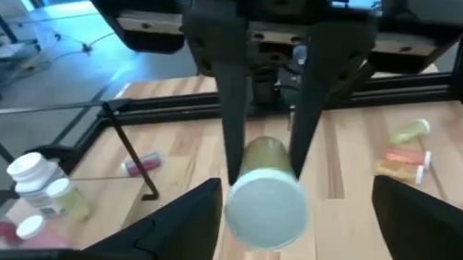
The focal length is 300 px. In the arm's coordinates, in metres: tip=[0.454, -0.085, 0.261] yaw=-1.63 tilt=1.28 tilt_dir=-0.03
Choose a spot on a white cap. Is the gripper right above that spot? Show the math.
White cap: at (267, 201)
Going straight down, the gripper lands at: (297, 190)
Gap right in the image ≈ -0.009 m
Gap up in the image ≈ -0.013 m
Image right, in the arm's axes = (cos(yaw), sin(yaw)) = (cos(-1.63), sin(-1.63)) = (-0.059, -0.998)
Image up, in the arm's axes = (-sin(yaw), cos(yaw)) = (0.998, -0.059)
Move = gap right · image right + gap up · image up = -0.009 · (-0.059, -0.998) + (-0.013) · (0.998, -0.059) = (-0.012, 0.010) m
New position = tip + move = (0.454, -0.085) + (-0.012, 0.010) = (0.442, -0.075) m
Distance to move = √((-0.012)² + 0.010²) = 0.016 m
Lined up (within 0.02 m)? 0.016 < 0.02, so yes
